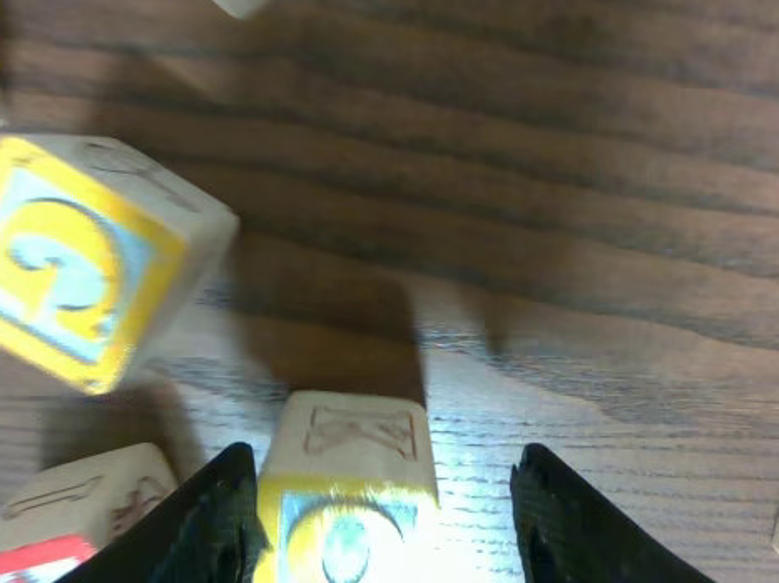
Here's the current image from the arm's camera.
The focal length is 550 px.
Find how much the block at (86,248) is above or below the end effector axis, per the wrist camera. I need it in centimetres. Tell me briefly. -> Jog 4.2 cm up.
how far is the hand from the cube at (346,480) at the finger tips
I need it in centimetres. Tell me briefly. -> approx 0.9 cm
distance left right from fingers to the block at (86,248), in centimetres? Tell me briefly. -> Probably 4.2 cm left.
